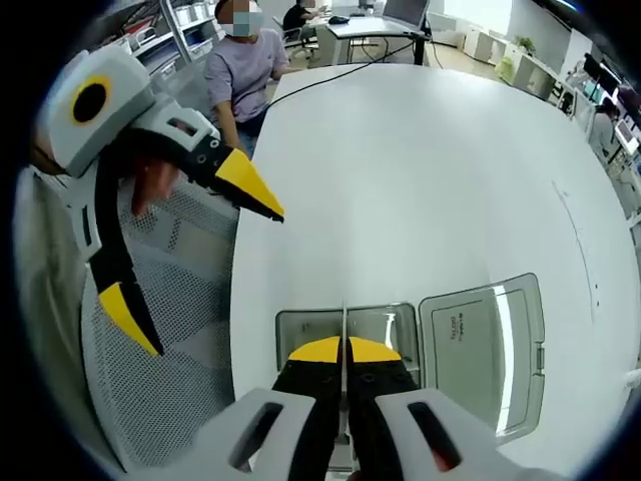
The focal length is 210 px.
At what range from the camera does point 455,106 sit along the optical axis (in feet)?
1.080

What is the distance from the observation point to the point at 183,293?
193 millimetres

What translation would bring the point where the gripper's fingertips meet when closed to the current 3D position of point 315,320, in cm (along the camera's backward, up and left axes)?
(-7.7, -2.2, 3.2)

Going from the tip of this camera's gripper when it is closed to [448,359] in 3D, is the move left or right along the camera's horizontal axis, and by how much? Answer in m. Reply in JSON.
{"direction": "right", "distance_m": 0.083}

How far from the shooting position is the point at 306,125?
1.083 feet

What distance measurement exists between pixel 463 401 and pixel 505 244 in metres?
0.197

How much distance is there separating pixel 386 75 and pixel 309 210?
1.447 ft

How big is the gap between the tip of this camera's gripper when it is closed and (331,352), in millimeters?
42

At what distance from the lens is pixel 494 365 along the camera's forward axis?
12.1 centimetres

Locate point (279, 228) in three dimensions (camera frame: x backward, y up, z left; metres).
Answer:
(-0.253, 0.019, 0.070)

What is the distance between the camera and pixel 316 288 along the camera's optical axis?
0.220 m

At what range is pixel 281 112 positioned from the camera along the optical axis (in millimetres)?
361

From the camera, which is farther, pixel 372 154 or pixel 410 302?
pixel 372 154

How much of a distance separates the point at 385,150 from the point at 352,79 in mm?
285

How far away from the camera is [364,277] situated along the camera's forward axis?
0.219 meters

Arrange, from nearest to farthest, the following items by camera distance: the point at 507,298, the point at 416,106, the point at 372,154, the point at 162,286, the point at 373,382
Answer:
the point at 373,382 → the point at 507,298 → the point at 162,286 → the point at 372,154 → the point at 416,106

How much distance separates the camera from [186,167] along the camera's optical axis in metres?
0.097

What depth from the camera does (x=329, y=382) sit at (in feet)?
0.212

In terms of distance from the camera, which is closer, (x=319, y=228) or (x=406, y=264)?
(x=406, y=264)

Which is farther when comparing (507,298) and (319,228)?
(319,228)

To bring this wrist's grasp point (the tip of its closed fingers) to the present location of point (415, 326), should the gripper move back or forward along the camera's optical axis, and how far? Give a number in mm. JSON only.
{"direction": "forward", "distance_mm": 27}

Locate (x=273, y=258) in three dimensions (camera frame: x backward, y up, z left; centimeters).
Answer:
(-23.9, -1.6, 7.3)

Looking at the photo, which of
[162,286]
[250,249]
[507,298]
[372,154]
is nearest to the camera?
[507,298]

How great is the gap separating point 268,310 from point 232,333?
55 millimetres

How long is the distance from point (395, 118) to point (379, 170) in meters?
0.138

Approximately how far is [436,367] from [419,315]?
0.051 m

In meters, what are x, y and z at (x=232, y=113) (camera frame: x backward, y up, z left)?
(-0.739, 0.592, 0.471)
